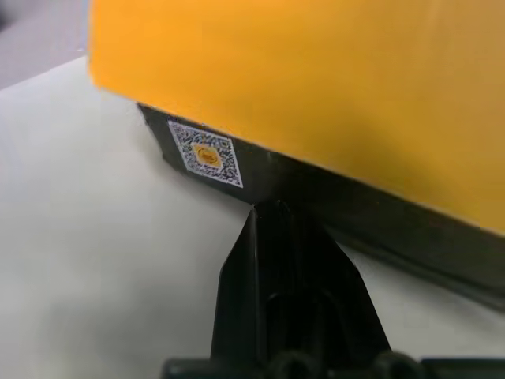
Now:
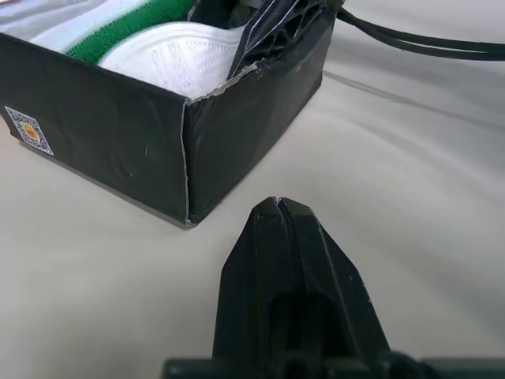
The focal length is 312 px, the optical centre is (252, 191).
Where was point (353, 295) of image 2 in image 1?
on the gripper
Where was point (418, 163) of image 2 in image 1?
out of view
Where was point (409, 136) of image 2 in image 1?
out of view
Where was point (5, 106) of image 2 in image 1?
moved
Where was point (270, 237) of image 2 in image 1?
on the gripper
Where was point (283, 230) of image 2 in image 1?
on the gripper
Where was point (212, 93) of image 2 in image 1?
out of view
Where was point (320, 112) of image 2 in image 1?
out of view
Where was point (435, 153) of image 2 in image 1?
out of view
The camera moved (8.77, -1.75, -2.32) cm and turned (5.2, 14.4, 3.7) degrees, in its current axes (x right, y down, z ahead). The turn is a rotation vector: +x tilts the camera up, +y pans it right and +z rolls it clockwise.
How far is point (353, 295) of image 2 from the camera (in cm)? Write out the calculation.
In image 1: it moves with the camera, so can't triangulate
Depth ≈ 6.1 cm
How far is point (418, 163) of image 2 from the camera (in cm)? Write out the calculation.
In image 1: out of view, so can't triangulate
Depth ≈ 19.1 cm
